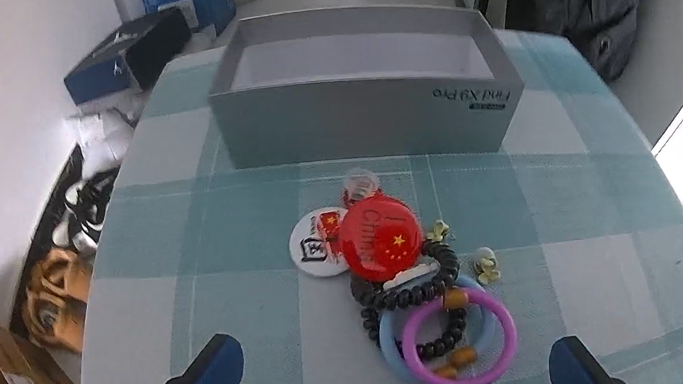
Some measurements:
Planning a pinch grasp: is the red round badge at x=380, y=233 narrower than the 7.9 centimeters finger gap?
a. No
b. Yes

b

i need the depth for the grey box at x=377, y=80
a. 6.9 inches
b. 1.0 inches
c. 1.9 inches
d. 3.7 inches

a

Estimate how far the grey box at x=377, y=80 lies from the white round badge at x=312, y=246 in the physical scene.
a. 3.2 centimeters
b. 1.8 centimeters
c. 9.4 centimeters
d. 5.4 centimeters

c

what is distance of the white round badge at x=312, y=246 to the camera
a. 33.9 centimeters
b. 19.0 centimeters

b

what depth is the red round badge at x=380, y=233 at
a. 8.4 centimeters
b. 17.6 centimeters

b

